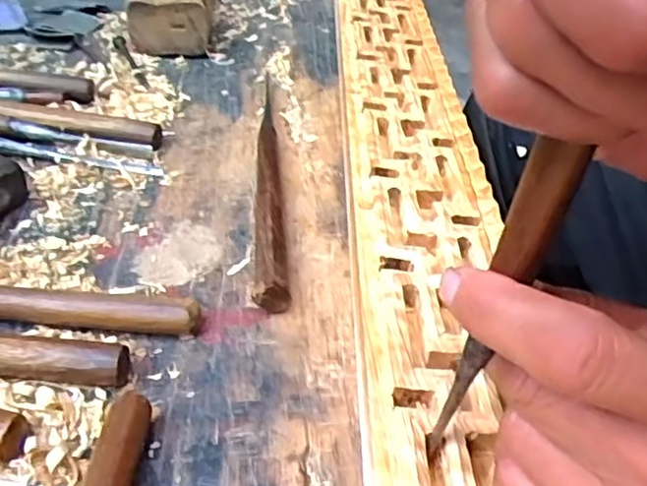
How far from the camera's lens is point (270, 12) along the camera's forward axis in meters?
0.649

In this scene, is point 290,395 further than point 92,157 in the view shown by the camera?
No

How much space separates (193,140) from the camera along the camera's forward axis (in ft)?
1.462

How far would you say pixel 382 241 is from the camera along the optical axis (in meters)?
0.335

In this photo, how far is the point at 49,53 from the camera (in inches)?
21.10

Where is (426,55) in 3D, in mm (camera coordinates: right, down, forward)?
(83, -152, 526)

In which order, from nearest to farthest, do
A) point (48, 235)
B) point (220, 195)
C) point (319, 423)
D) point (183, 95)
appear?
point (319, 423), point (48, 235), point (220, 195), point (183, 95)

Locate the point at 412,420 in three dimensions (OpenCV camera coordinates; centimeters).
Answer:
(3.4, 6.8, 24.7)

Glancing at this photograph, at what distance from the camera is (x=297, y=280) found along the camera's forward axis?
0.346 meters

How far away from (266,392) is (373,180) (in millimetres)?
143

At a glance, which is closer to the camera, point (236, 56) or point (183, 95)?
point (183, 95)

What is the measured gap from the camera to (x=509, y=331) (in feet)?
0.562

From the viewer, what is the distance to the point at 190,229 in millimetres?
371

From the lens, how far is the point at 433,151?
0.406 meters

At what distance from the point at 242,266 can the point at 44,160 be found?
0.528 feet

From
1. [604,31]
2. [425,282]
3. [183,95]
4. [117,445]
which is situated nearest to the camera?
[604,31]

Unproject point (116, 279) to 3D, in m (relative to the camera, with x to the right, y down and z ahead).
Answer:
(-0.107, 0.019, 0.336)

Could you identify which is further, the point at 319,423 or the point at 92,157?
the point at 92,157

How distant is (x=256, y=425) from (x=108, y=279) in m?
0.118

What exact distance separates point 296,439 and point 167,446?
5.3cm

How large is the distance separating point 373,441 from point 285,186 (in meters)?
0.198

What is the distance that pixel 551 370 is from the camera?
6.44 inches

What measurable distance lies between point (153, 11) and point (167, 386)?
13.85 inches
